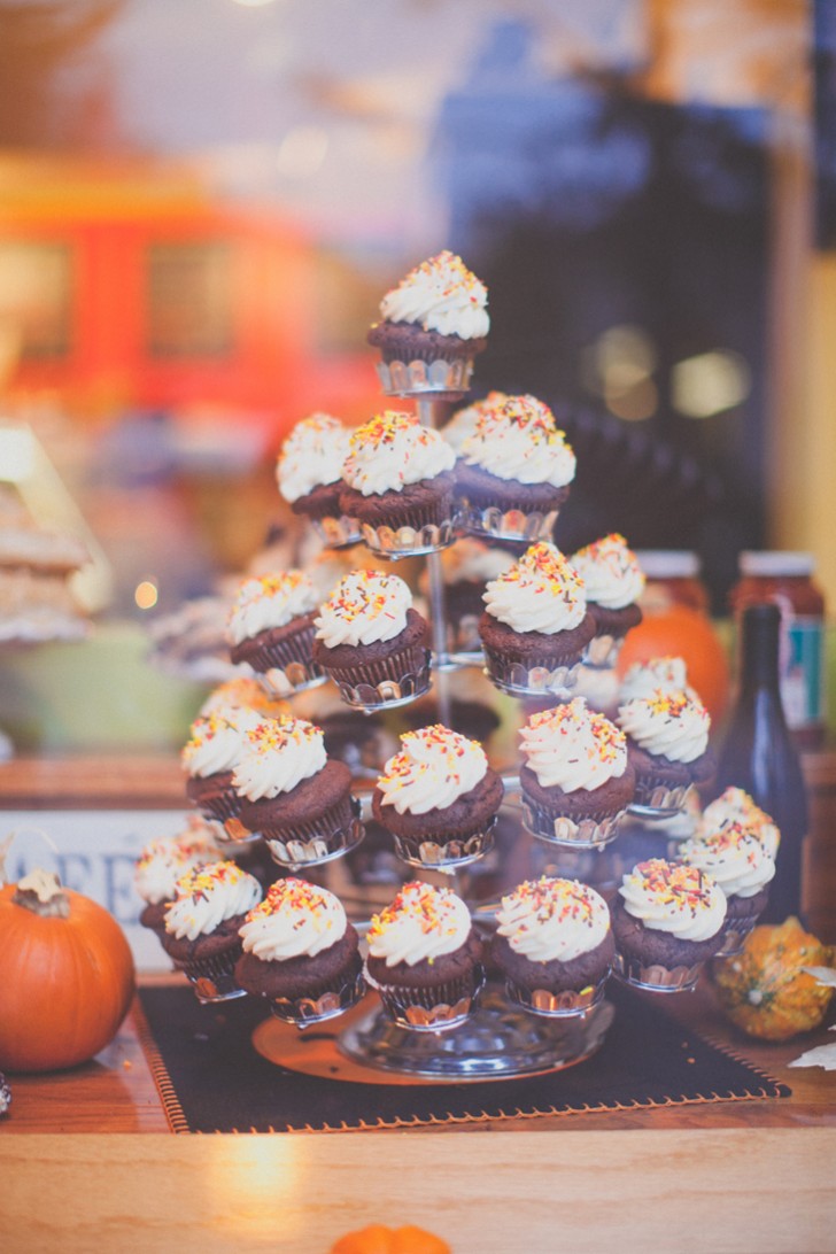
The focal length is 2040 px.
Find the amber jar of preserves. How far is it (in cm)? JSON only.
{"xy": [795, 631], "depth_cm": 148.3}
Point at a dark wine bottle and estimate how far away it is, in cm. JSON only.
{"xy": [767, 753], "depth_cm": 131.4}
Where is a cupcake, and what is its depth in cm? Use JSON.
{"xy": [535, 624], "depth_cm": 112.1}
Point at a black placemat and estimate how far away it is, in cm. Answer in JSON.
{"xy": [315, 1102], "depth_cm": 113.1}
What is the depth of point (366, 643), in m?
1.12
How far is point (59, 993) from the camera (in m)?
1.16
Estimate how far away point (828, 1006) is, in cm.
122.3
